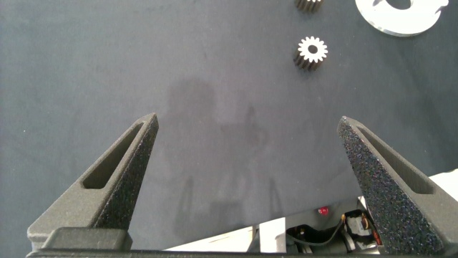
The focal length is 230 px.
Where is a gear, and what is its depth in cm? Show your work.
Location: (312, 51)
Edge pixels: (306, 69), (316, 38)
Apparent size = √((316 - 306)² + (69 - 38)²) = 33 px
True size ≈ 4.5 cm
Distance = focal length · true size / apparent size = 230 · 4.5 / 33 = 31.4 cm
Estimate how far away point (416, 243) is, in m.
0.07
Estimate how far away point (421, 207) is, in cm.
7.1
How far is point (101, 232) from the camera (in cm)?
6.1
